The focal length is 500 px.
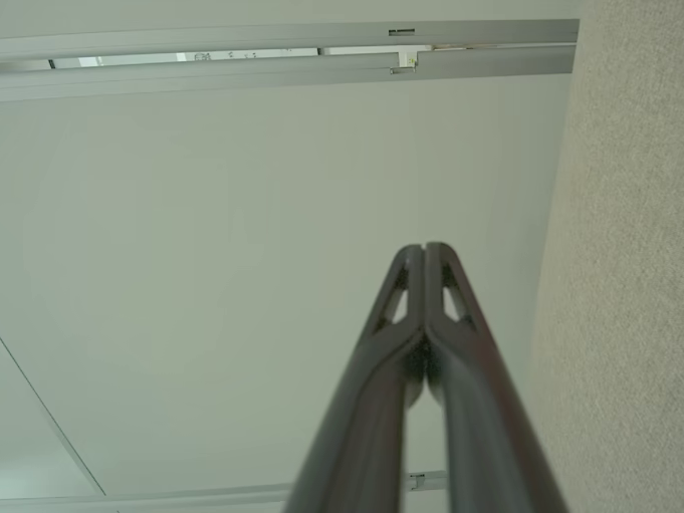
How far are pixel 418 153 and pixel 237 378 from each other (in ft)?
1.83

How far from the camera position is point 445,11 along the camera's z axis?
622mm

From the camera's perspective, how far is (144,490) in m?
1.21

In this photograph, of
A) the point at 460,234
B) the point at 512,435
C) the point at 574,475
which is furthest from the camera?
the point at 460,234

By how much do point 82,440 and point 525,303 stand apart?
93.6cm

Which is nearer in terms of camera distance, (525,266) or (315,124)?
(315,124)

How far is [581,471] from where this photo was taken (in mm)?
361

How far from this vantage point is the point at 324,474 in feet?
0.21

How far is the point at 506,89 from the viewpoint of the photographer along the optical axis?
26.01 inches

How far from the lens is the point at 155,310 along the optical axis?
35.18 inches

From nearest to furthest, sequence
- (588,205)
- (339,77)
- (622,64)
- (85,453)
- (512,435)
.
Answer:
1. (512,435)
2. (622,64)
3. (588,205)
4. (339,77)
5. (85,453)

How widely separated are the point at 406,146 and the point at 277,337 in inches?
16.76

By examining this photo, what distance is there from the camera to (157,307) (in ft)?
2.92

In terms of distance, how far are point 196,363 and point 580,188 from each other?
2.639ft

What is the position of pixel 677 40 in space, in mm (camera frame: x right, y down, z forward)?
(154, -99, 202)

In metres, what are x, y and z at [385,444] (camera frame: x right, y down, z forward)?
(0.006, 0.025, 0.068)

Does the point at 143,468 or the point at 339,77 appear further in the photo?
the point at 143,468

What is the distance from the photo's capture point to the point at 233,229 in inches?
31.32

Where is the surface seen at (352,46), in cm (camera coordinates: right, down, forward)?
(1.3, -27.8, 64.2)

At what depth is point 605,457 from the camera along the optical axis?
31.5 cm

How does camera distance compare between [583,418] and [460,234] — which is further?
[460,234]

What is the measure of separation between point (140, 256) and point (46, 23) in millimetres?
350

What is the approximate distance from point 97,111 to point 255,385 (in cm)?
56.0
